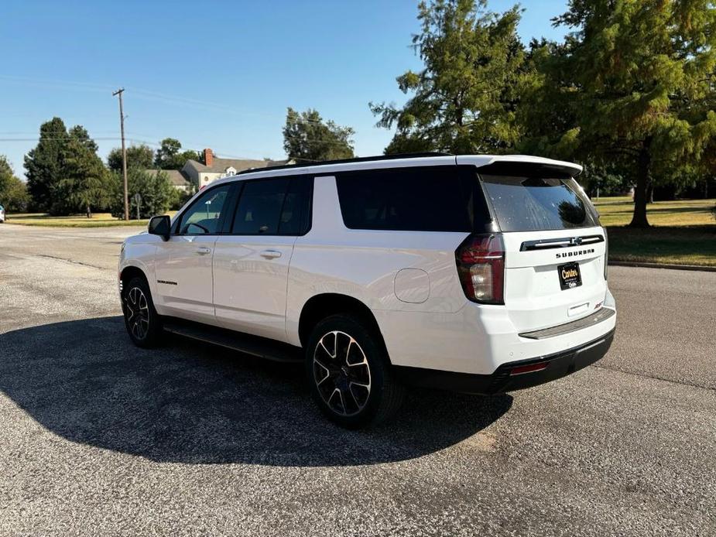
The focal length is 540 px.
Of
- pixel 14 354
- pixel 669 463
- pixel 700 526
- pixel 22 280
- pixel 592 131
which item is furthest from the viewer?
pixel 592 131

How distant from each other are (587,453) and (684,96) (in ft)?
66.4

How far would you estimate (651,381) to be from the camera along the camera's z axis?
4805mm

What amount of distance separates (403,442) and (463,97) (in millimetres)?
26178

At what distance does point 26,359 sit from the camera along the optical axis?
5707 millimetres

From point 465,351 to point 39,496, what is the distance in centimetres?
254

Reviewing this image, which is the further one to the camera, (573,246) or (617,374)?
(617,374)

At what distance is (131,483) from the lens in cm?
314

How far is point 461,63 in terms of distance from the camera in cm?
2658

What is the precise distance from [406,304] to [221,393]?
6.76ft

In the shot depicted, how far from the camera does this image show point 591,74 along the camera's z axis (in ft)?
62.1

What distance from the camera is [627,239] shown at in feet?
59.2

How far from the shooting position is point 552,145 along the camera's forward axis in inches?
759

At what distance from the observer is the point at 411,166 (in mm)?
3631

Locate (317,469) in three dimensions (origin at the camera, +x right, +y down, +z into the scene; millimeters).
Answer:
(-244, 1216, 3266)

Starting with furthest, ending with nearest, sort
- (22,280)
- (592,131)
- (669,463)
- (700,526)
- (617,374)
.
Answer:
1. (592,131)
2. (22,280)
3. (617,374)
4. (669,463)
5. (700,526)

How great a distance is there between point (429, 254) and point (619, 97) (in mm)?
18575

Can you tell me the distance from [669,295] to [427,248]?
741cm

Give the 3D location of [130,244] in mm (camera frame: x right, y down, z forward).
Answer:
(-2601, -270, 6164)

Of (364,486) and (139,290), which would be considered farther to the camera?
(139,290)

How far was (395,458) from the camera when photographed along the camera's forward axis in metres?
3.40

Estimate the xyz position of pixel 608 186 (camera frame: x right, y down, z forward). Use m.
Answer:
(35.60, -11.70, 76.56)

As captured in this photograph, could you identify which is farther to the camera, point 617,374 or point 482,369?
point 617,374
